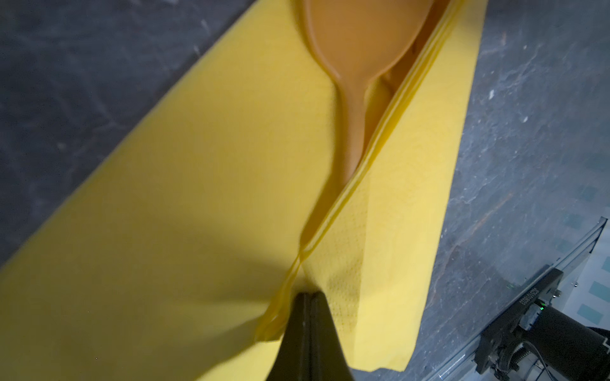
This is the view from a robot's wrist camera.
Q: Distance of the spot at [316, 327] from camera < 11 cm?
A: yep
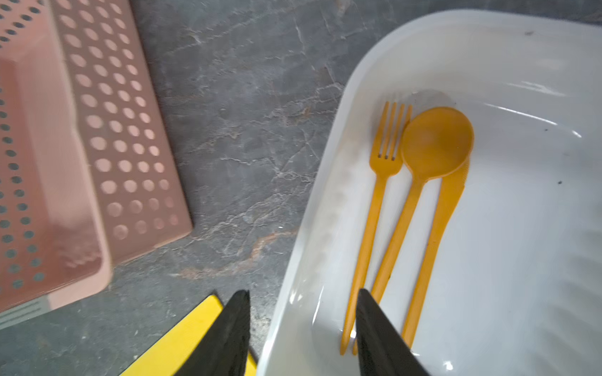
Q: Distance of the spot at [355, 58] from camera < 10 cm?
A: nope
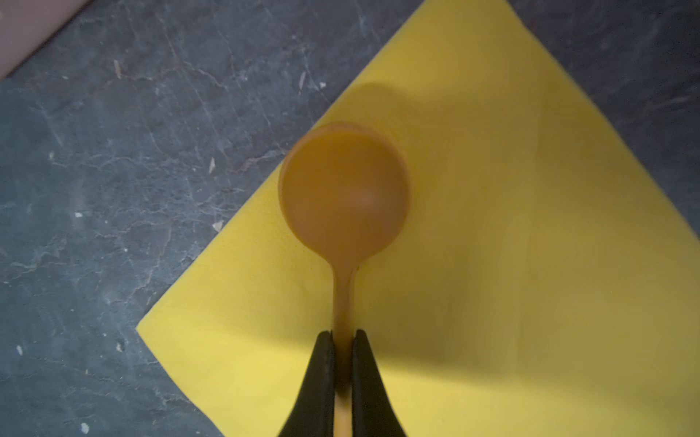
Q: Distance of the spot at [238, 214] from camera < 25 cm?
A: yep
